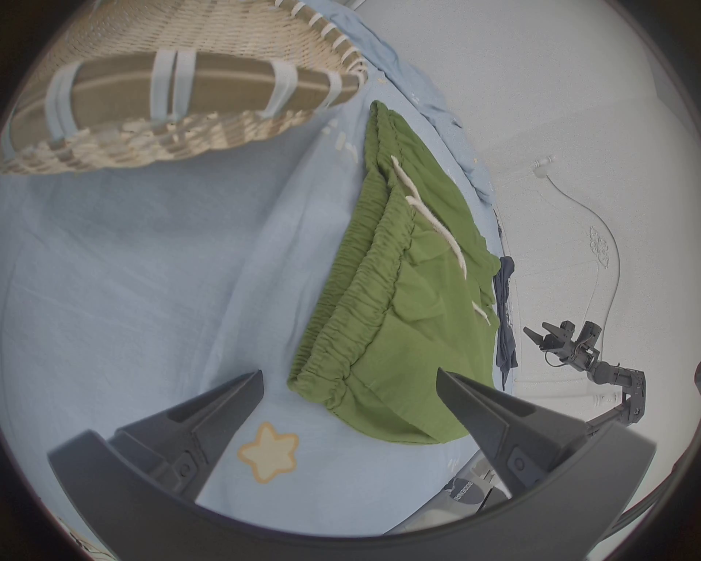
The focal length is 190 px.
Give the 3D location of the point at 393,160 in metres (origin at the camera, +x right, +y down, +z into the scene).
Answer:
(0.044, -0.122, 0.169)

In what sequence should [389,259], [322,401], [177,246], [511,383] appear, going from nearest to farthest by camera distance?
1. [177,246]
2. [322,401]
3. [389,259]
4. [511,383]

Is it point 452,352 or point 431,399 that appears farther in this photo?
point 452,352

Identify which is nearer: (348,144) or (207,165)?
(207,165)

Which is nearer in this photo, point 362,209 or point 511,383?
point 362,209

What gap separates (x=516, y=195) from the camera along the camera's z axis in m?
0.913

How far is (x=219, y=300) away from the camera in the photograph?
77 millimetres

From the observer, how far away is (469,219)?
0.233 metres

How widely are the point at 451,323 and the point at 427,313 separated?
5.6 centimetres

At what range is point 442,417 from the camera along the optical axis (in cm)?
13.7

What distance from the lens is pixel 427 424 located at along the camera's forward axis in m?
0.130

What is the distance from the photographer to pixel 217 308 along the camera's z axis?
0.076 metres

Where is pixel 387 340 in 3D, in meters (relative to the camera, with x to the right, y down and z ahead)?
(0.022, 0.036, 0.111)

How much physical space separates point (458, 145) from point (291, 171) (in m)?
0.751

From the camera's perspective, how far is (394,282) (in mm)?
124

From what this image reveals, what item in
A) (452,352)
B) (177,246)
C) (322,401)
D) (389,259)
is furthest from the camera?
(452,352)

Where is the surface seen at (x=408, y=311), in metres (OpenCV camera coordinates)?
(0.039, 0.020, 0.123)

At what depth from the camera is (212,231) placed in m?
0.080

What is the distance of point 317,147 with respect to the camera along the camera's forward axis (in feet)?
0.434

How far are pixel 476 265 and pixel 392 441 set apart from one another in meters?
0.251

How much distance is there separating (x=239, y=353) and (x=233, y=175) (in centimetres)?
9.6

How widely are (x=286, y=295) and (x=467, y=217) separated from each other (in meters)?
0.255

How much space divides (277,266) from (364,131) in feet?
0.667
